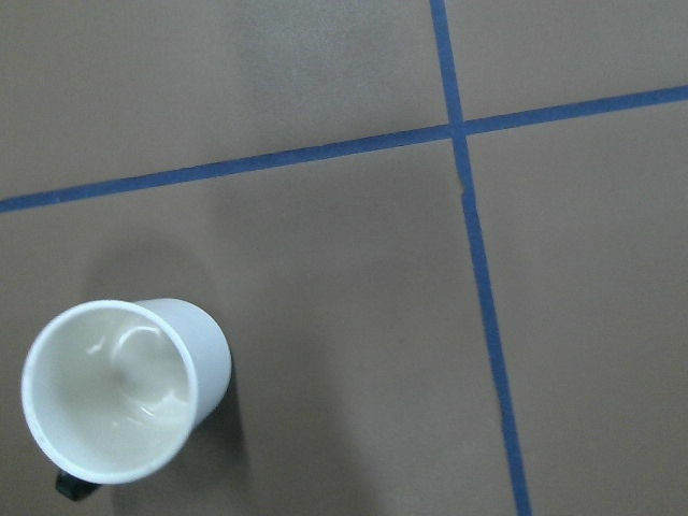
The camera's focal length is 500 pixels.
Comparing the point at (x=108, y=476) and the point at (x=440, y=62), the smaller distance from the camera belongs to the point at (x=108, y=476).
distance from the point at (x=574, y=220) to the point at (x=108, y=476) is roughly 0.329 meters
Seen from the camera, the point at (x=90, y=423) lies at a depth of 0.306 meters.
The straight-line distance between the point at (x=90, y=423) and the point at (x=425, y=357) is 0.218 meters.
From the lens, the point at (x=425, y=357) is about 0.345 meters away.
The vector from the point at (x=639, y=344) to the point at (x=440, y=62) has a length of 0.238 meters.
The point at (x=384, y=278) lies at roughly 0.347 meters from the camera.
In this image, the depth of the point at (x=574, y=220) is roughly 0.343 meters.
